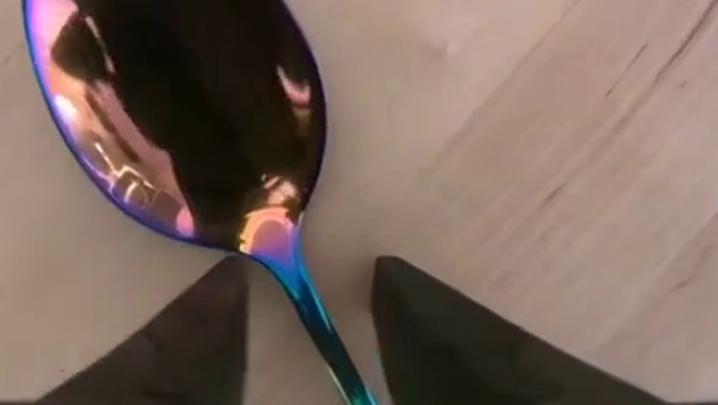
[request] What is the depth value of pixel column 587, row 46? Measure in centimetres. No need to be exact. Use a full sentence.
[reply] The z-distance from the camera to pixel column 587, row 46 is 10 centimetres.
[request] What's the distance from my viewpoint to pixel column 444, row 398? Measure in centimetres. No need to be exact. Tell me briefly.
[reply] The depth of pixel column 444, row 398 is 8 centimetres.
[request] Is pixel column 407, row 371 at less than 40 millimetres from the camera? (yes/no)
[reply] no
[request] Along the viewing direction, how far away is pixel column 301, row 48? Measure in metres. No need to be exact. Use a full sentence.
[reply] The range from the camera to pixel column 301, row 48 is 0.09 metres.
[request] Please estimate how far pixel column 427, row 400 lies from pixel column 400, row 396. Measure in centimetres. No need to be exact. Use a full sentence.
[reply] The vector from pixel column 427, row 400 to pixel column 400, row 396 has a length of 1 centimetre.
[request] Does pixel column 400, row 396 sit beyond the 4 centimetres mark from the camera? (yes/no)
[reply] yes
